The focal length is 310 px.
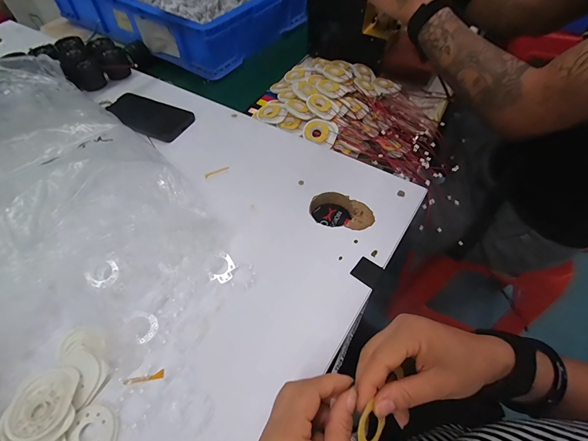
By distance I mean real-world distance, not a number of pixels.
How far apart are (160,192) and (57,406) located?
0.772 ft

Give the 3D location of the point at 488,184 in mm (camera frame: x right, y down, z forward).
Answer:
(420, -78, 672)

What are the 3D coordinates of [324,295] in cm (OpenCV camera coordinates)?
(3.6, 8.9, 36.7)

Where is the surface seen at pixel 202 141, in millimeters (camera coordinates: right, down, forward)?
(-158, -135, 535)

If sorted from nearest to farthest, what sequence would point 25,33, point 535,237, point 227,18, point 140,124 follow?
point 140,124 → point 535,237 → point 227,18 → point 25,33

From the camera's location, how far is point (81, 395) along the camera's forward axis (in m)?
0.293

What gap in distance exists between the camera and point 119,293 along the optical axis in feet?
1.131

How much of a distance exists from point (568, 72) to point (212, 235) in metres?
0.486

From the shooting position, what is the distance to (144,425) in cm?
28.3

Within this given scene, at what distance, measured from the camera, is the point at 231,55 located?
2.378 feet

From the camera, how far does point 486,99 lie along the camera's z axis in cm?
45.5

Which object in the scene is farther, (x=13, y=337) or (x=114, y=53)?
(x=114, y=53)

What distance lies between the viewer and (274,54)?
1.030m

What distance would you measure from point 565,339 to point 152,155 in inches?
54.08

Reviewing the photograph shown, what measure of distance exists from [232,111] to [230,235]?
28.6 centimetres

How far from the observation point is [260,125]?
1.836 feet

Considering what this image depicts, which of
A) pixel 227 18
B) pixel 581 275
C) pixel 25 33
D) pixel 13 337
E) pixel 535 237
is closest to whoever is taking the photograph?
pixel 13 337

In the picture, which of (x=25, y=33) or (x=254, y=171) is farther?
(x=25, y=33)

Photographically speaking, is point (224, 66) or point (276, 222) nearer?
point (276, 222)

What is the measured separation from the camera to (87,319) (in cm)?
33.0

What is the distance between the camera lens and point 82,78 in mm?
627

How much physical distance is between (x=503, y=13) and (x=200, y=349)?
0.841 metres

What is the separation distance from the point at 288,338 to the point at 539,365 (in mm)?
245
